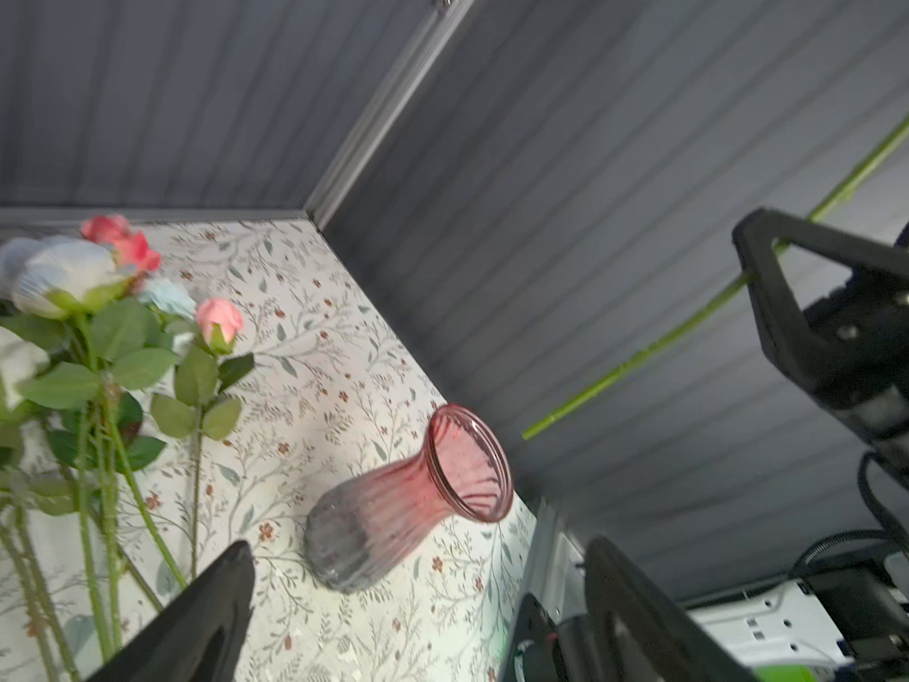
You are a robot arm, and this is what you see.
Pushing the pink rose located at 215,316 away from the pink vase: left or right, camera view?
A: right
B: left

B: left

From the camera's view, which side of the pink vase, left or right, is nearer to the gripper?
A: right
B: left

A: right

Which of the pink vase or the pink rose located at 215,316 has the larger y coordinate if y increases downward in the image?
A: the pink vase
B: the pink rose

A: the pink vase

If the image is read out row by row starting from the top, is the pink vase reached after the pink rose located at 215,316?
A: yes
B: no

A: yes

